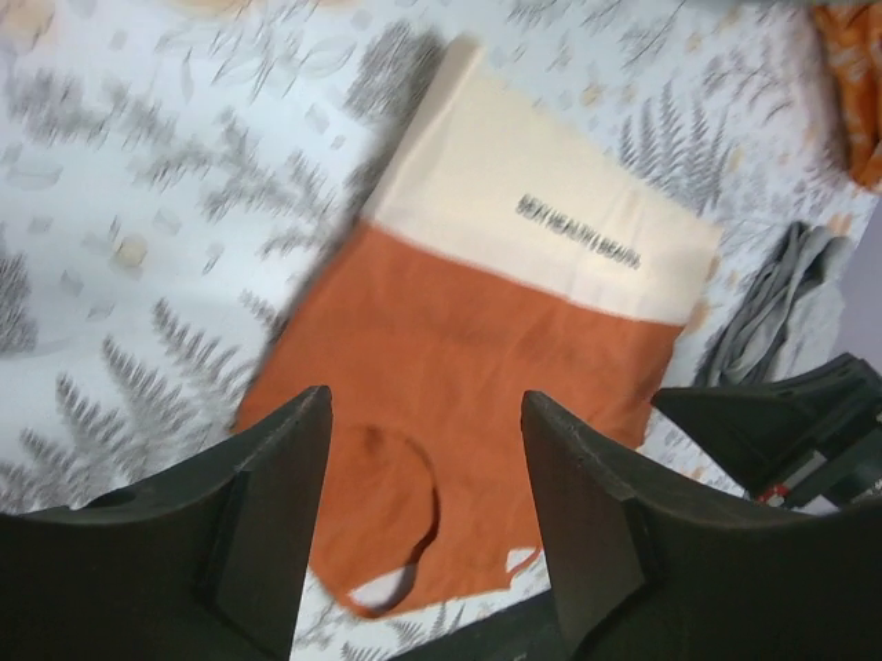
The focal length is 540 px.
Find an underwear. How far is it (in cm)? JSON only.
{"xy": [510, 265], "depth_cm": 27.5}
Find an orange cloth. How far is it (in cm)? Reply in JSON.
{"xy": [849, 54], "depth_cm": 37.0}
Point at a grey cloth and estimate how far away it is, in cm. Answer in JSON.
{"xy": [809, 258], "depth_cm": 45.5}
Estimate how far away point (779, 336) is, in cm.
45.2
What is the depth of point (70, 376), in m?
0.17
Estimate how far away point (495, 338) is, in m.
0.28
